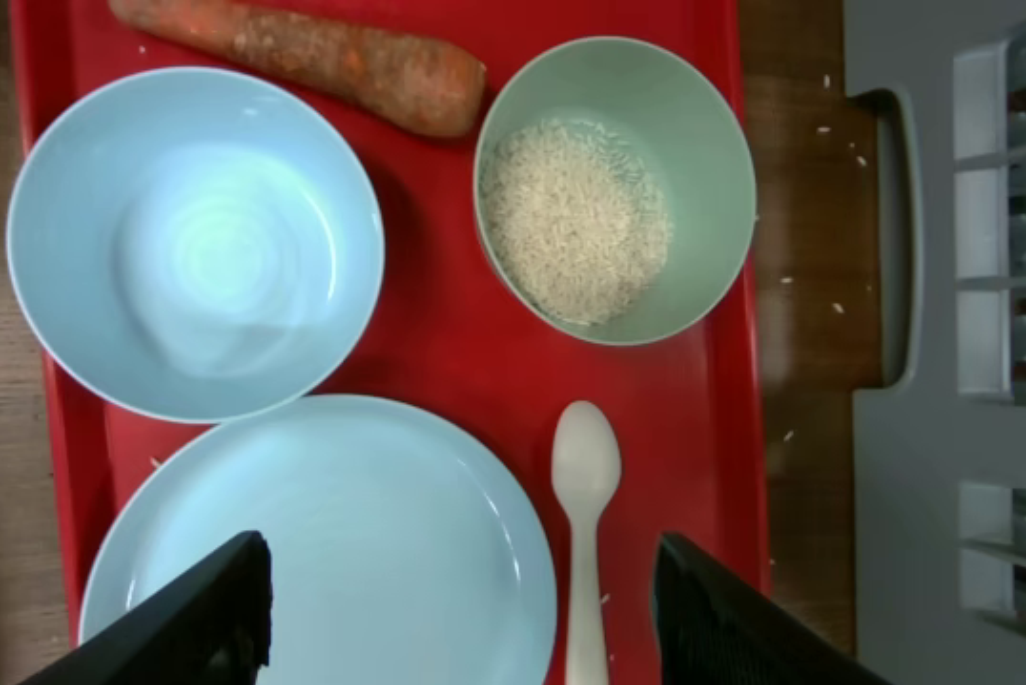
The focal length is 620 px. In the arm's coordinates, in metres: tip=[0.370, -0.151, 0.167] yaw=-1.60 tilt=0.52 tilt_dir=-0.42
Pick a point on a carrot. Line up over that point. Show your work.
Carrot: pixel (399, 73)
Where the gripper would land: (378, 432)
Error right in the picture ~ 0.003 m
Error up in the picture ~ 0.139 m
Picture right, in the arm's axes = (cos(yaw), sin(yaw)) = (cos(-1.60), sin(-1.60)) = (-0.029, -1.000)
Picture up, in the arm's axes = (-sin(yaw), cos(yaw)) = (1.000, -0.029)
Move = error right * picture right + error up * picture up = 0.003 * (-0.029, -1.000) + 0.139 * (1.000, -0.029) = (0.139, -0.007) m
New position = tip + move = (0.370, -0.151) + (0.139, -0.007) = (0.509, -0.158) m
Distance to move = sqrt(0.139**2 + (-0.007)**2) = 0.139 m
Lined up to begin with (within 0.02 m)? 0.139 >= 0.02, so no
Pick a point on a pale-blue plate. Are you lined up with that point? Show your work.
Pale-blue plate: pixel (386, 506)
Where the gripper would land: (378, 432)
Error right in the picture ~ 0.004 m
Error up in the picture ~ -0.033 m
Picture right, in the arm's axes = (cos(yaw), sin(yaw)) = (cos(-1.60), sin(-1.60)) = (-0.029, -1.000)
Picture up, in the arm's axes = (-sin(yaw), cos(yaw)) = (1.000, -0.029)
Move = error right * picture right + error up * picture up = 0.004 * (-0.029, -1.000) + (-0.033) * (1.000, -0.029) = (-0.033, -0.003) m
New position = tip + move = (0.370, -0.151) + (-0.033, -0.003) = (0.337, -0.154) m
Distance to move = sqrt((-0.033)**2 + (-0.003)**2) = 0.033 m
Lined up (within 0.02 m)? 0.033 >= 0.02, so no
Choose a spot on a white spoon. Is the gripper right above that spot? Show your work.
White spoon: pixel (586, 468)
Where the gripper would land: (378, 432)
Error right in the picture ~ 0.094 m
Error up in the picture ~ -0.017 m
Picture right, in the arm's axes = (cos(yaw), sin(yaw)) = (cos(-1.60), sin(-1.60)) = (-0.029, -1.000)
Picture up, in the arm's axes = (-sin(yaw), cos(yaw)) = (1.000, -0.029)
Move = error right * picture right + error up * picture up = 0.094 * (-0.029, -1.000) + (-0.017) * (1.000, -0.029) = (-0.020, -0.094) m
New position = tip + move = (0.370, -0.151) + (-0.020, -0.094) = (0.350, -0.245) m
Distance to move = sqrt((-0.020)**2 + (-0.094)**2) = 0.096 m
Lined up (within 0.02 m)? 0.096 >= 0.02, so no
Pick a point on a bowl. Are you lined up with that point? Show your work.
Bowl: pixel (195, 241)
Where the gripper would land: (378, 432)
Error right in the picture ~ -0.074 m
Error up in the picture ~ 0.078 m
Picture right, in the arm's axes = (cos(yaw), sin(yaw)) = (cos(-1.60), sin(-1.60)) = (-0.029, -1.000)
Picture up, in the arm's axes = (-sin(yaw), cos(yaw)) = (1.000, -0.029)
Move = error right * picture right + error up * picture up = -0.074 * (-0.029, -1.000) + 0.078 * (1.000, -0.029) = (0.080, 0.072) m
New position = tip + move = (0.370, -0.151) + (0.080, 0.072) = (0.450, -0.079) m
Distance to move = sqrt(0.080**2 + 0.072**2) = 0.108 m
Lined up (within 0.02 m)? 0.108 >= 0.02, so no
